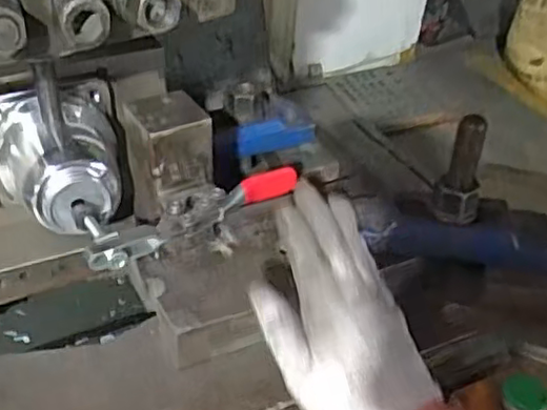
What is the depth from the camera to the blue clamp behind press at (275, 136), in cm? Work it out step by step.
Edges: (236, 143), (315, 127)
Physical size parallel to the image plane ≈ 7.9 cm
Apparent size = √((315 − 236)² + (143 − 127)²) = 81 px
Focal length ≈ 690 px
Depth = focal length × physical size ÷ apparent size = 690 × 7.9 ÷ 81 = 67.3 cm
